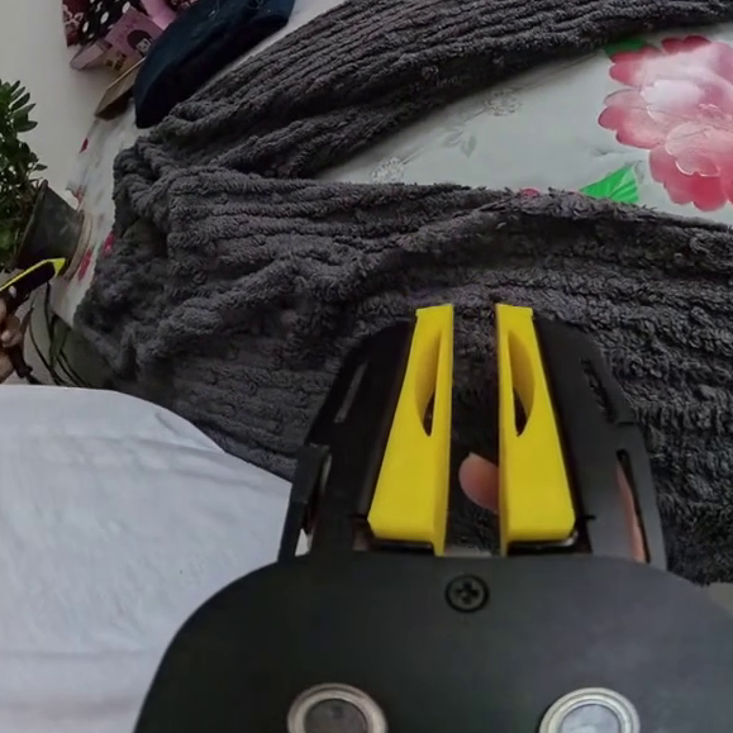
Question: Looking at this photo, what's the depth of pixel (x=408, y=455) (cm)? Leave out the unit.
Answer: 7.6

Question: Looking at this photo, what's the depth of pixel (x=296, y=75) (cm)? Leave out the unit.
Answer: 34.4

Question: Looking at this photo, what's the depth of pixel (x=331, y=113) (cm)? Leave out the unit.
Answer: 30.1

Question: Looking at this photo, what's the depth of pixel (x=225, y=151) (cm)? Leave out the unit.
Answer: 36.9

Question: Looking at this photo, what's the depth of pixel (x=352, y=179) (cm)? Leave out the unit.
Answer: 30.5

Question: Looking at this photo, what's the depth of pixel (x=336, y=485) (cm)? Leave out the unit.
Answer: 7.4

